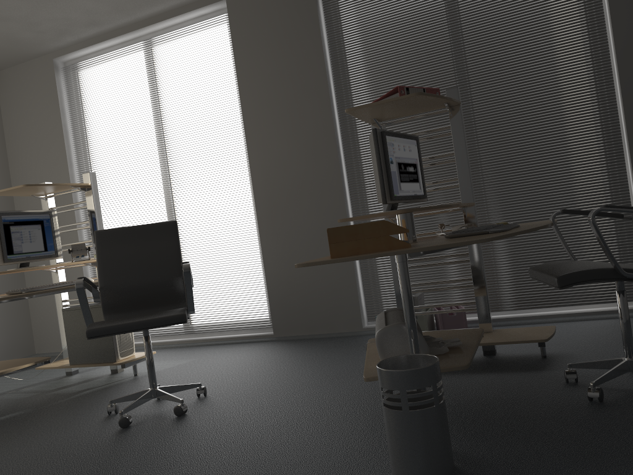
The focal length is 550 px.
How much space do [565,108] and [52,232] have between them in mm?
3807

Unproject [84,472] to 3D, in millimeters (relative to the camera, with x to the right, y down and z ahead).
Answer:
(-954, 964, 2252)

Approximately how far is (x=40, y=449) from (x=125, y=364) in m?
1.30

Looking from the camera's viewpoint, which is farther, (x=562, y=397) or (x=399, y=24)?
(x=399, y=24)

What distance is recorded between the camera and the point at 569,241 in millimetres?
3828

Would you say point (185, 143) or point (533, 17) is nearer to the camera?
point (533, 17)

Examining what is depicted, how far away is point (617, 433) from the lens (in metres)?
1.90

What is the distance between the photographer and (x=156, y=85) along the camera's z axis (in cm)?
508

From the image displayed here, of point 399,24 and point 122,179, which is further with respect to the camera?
point 122,179

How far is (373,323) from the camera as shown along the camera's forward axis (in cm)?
447

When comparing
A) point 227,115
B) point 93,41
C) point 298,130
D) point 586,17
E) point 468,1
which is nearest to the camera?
point 586,17

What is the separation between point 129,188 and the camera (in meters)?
5.37

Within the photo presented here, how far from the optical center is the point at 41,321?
18.6 feet

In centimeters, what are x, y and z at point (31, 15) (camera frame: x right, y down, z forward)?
(-238, -185, 457)

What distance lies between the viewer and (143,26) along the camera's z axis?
16.4ft

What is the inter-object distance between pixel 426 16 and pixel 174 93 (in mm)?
2325

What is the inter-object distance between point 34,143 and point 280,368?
3.75 metres

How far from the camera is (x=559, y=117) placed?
3.81 metres

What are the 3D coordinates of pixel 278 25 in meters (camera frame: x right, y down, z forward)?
(-0.31, -1.74, 4.49)

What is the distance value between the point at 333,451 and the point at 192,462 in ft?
1.88

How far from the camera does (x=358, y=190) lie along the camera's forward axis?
4377 mm

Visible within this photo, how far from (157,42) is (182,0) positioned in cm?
51

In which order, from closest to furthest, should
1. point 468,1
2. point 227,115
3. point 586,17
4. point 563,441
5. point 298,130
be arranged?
point 563,441 → point 586,17 → point 468,1 → point 298,130 → point 227,115
